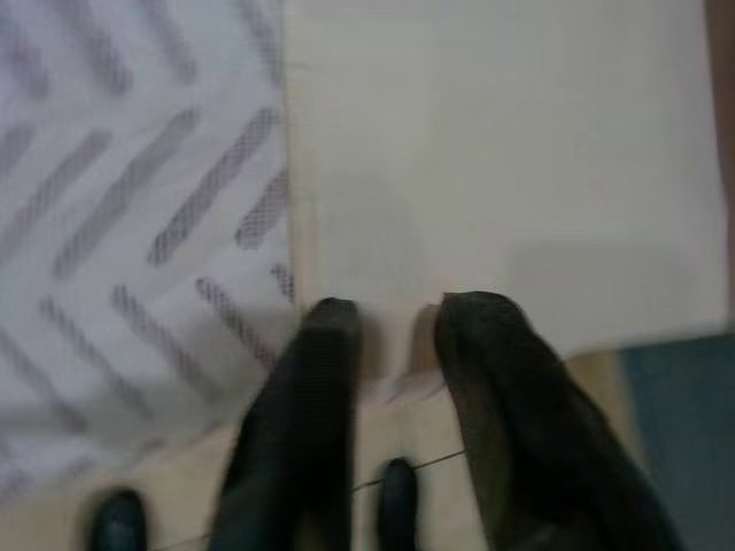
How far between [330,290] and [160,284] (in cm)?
4.0

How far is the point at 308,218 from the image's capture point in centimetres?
10.7

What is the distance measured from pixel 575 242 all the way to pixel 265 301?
81 millimetres

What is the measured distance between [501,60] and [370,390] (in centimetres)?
9.0

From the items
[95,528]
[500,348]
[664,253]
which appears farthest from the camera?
[95,528]

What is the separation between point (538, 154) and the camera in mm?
117

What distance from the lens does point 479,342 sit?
7.3 centimetres

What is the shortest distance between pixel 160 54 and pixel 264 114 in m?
0.030

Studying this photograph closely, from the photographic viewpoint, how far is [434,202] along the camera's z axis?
0.112 meters

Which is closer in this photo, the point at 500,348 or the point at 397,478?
the point at 500,348

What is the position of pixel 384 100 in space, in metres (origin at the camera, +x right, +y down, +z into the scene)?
(0.003, -0.042, 0.111)

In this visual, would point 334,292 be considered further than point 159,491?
No

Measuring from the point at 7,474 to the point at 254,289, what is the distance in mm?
57

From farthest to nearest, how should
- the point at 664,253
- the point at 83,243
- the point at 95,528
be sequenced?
the point at 95,528
the point at 664,253
the point at 83,243

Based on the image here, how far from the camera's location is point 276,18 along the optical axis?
10.1cm

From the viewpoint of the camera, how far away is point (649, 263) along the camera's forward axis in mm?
127

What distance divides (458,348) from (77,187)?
0.302ft

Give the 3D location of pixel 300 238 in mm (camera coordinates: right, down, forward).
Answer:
(-17, -9, 108)

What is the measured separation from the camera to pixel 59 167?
4.10 inches

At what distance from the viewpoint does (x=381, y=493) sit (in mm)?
608

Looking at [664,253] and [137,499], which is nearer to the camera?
[664,253]

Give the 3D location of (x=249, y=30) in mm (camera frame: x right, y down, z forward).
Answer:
(-26, -53, 99)

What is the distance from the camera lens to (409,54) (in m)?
0.111
